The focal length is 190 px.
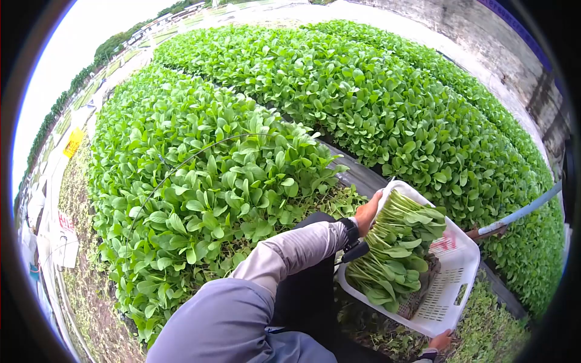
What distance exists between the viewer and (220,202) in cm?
71.5

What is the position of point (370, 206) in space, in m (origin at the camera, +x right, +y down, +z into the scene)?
(0.206, 0.066, 0.465)

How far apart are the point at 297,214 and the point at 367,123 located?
2.269 feet

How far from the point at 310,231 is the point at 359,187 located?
0.83 metres

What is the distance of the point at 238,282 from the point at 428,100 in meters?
1.66

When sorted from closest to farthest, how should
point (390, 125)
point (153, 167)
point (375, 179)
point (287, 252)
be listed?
point (287, 252), point (153, 167), point (390, 125), point (375, 179)

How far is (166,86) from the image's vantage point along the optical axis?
46.75 inches

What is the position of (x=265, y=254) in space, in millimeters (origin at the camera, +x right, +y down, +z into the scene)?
(-53, 139, 329)

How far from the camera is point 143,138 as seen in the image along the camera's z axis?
2.889ft

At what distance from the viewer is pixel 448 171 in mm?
828

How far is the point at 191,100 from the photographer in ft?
3.35

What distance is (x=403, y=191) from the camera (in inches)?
24.45

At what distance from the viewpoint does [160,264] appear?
1.799 ft

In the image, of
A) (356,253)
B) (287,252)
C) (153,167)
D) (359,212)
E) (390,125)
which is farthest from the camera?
(390,125)

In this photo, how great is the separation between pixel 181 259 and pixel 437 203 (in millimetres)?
1393

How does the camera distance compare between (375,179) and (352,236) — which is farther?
(375,179)

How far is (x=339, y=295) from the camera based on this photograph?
2.398ft

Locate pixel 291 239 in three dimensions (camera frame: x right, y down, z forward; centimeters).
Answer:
(-0.6, 12.1, 37.8)

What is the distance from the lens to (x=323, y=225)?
423 mm

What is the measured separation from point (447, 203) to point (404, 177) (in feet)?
1.21

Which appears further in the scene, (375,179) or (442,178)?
(375,179)

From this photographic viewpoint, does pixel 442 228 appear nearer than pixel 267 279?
No

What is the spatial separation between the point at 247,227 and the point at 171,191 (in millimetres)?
359
